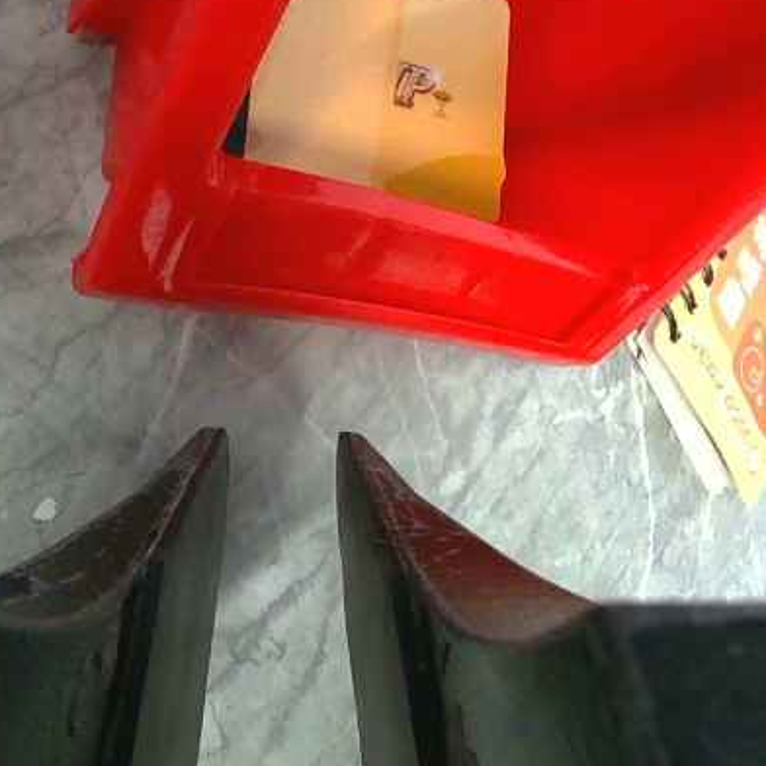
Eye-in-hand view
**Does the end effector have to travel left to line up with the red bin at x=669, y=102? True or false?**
False

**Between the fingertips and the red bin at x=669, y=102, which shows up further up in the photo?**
The red bin at x=669, y=102

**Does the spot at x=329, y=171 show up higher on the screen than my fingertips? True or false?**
True

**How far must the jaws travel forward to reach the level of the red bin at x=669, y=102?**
Roughly 5.9 centimetres

